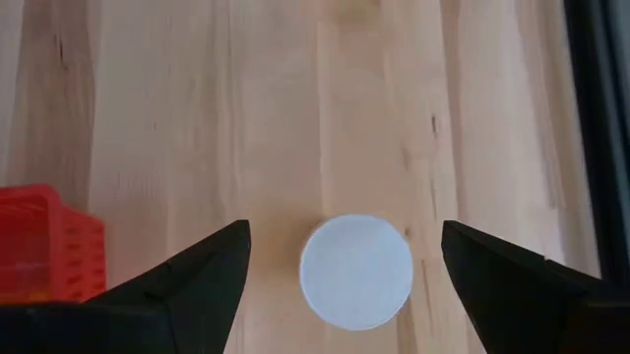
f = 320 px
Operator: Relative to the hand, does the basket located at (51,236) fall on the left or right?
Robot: left
